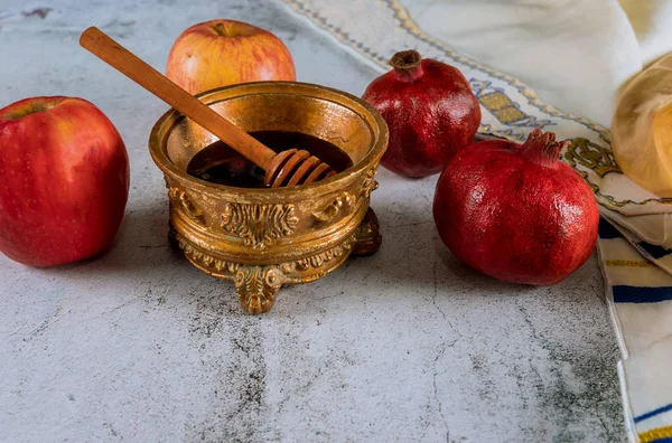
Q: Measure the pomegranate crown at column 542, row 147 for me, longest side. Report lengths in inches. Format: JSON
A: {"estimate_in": 0.9}
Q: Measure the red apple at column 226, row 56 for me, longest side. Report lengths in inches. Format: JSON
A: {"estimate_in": 3.0}
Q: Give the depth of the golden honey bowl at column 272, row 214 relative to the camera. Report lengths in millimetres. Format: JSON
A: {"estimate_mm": 535}
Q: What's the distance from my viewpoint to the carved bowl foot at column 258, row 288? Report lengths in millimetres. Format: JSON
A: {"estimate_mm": 561}
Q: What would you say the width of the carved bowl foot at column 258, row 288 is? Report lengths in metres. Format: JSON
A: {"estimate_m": 0.024}
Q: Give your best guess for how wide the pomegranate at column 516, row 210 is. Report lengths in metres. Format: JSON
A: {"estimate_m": 0.085}
